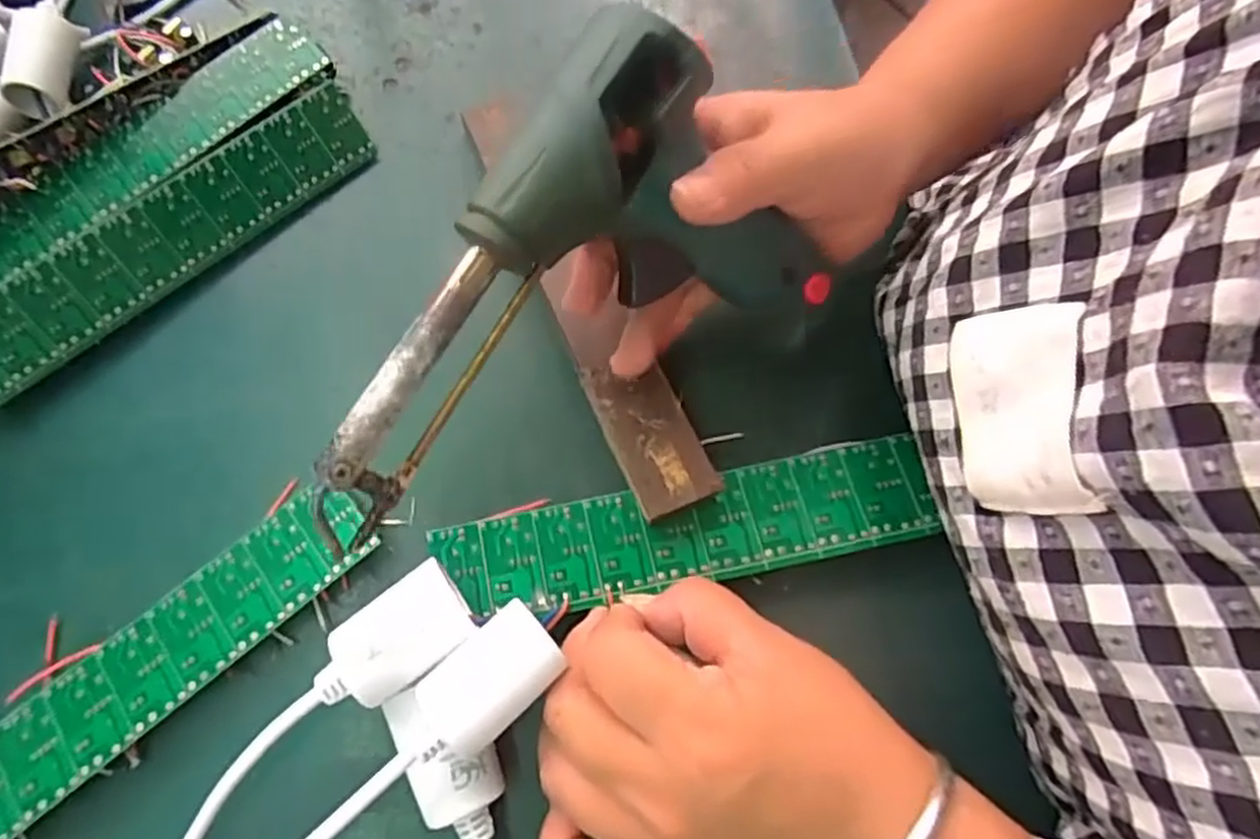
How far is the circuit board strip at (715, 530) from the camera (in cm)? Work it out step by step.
Opposite edges: (451, 579), (926, 485)
Physical size: about 18.3 cm
Size in pixels = sqrt((926 - 451)^2 + (579 - 485)^2) = 484 px
Focal length: about 720 px
Depth = focal length * physical size / size in pixels = 720 * 18.3 / 484 = 27.2 cm
